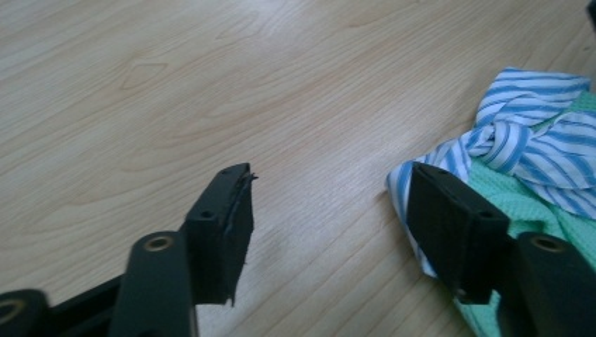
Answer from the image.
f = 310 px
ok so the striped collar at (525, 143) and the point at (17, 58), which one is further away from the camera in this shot point at (17, 58)
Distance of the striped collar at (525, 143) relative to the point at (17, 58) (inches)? 11.8
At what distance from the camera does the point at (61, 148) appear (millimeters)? 169
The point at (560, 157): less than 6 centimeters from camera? no
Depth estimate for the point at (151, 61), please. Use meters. 0.194
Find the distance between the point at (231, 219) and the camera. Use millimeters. 76
